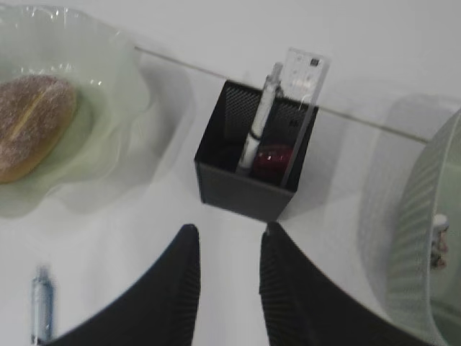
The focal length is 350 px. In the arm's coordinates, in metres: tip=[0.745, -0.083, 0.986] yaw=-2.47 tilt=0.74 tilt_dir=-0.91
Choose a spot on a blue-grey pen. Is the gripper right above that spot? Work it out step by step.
Blue-grey pen: at (42, 286)
Spot straight below the gripper: (220, 259)
Offset right in the image ≈ -0.149 m
Offset up in the image ≈ -0.021 m
Image right, in the arm's axes = (cos(yaw), sin(yaw)) = (cos(-2.47), sin(-2.47)) = (-0.783, -0.622)
Image up, in the arm's axes = (-sin(yaw), cos(yaw)) = (0.622, -0.783)
Move = offset right × image right + offset up × image up = -0.149 × (-0.783, -0.622) + (-0.021) × (0.622, -0.783) = (0.104, 0.109) m
Target = tip + move = (0.745, -0.083) + (0.104, 0.109) = (0.849, 0.026) m
Distance to move = √(0.104² + 0.109²) = 0.151 m
Lined up (within 0.02 m)? 0.151 ≥ 0.02, so no
